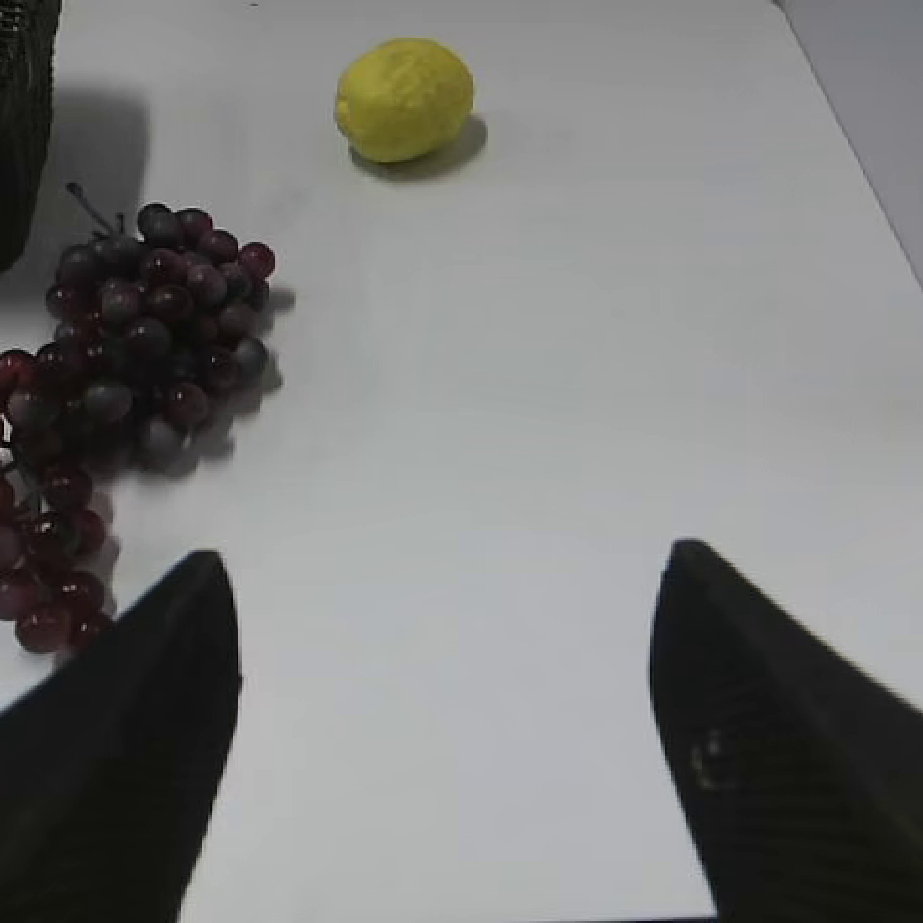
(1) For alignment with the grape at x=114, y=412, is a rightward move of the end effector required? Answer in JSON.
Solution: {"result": false}
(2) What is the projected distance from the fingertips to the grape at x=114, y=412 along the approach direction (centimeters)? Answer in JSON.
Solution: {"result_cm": 23}
